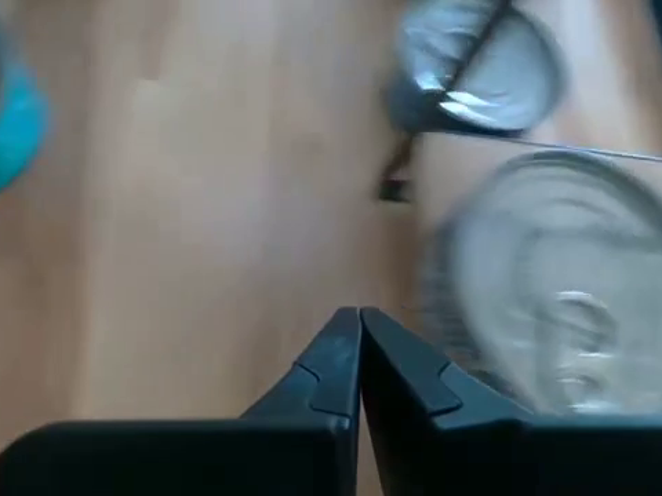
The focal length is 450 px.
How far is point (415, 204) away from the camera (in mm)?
163

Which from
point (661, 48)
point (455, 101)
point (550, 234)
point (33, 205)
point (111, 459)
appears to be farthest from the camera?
point (661, 48)

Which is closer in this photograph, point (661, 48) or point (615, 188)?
point (615, 188)

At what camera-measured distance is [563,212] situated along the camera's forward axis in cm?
14.1

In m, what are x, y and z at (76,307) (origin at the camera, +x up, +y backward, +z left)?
(-0.022, -0.163, 0.093)

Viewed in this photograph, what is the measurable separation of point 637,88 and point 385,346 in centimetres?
28.4

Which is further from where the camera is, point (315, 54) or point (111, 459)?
point (315, 54)

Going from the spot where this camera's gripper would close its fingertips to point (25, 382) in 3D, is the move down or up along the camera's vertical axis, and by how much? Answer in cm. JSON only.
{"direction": "down", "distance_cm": 2.7}

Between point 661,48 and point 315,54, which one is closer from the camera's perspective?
point 315,54

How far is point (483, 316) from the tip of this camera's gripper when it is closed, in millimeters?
37

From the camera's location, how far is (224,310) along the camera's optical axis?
175mm

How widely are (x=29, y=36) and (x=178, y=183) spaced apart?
0.096 metres

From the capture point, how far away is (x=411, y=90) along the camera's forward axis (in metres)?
0.202

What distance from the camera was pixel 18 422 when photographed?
147mm

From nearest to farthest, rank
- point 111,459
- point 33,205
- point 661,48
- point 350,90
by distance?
point 111,459
point 33,205
point 350,90
point 661,48

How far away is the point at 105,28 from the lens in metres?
0.204

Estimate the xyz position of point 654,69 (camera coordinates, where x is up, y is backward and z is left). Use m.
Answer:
(0.112, -0.283, -0.203)

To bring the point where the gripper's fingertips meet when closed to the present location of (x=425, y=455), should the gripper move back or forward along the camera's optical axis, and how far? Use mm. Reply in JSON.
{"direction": "back", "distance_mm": 48}

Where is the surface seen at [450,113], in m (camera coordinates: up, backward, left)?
(0.058, -0.194, -0.051)

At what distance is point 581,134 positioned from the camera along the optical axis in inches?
9.85

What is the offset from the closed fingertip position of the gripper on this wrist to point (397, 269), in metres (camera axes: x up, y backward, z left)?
(0.010, -0.089, -0.020)

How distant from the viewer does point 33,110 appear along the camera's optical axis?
0.568 feet

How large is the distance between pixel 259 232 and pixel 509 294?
0.102 metres

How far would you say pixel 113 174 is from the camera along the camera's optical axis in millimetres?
182

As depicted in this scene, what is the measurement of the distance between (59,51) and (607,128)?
0.931 feet

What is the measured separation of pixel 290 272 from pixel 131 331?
0.064 m

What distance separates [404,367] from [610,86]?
27.4 cm
